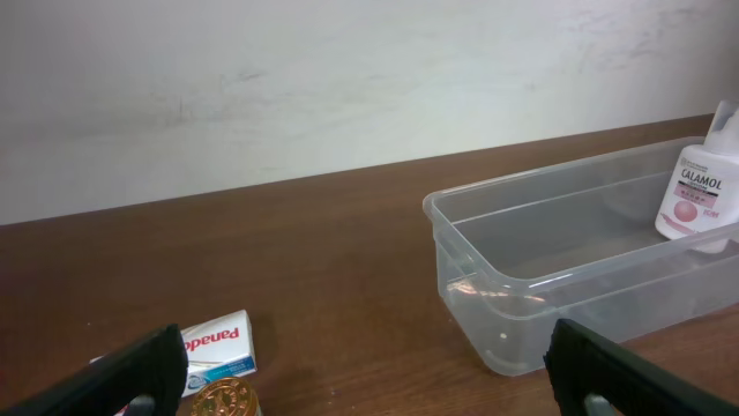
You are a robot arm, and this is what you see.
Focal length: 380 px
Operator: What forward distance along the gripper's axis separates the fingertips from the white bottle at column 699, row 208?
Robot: Around 10.2 inches to go.
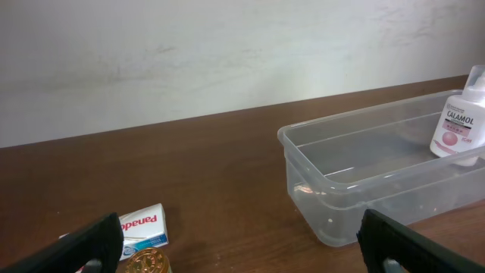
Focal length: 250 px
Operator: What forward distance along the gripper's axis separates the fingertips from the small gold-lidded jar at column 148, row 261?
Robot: Around 3.1 inches to go.
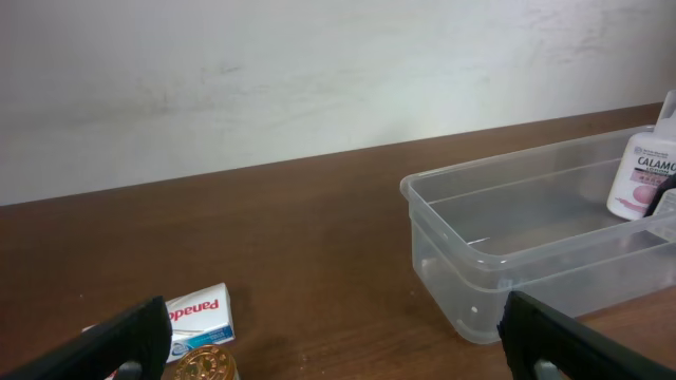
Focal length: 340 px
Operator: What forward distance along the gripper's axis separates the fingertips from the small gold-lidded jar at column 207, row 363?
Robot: Around 3.1 inches to go.
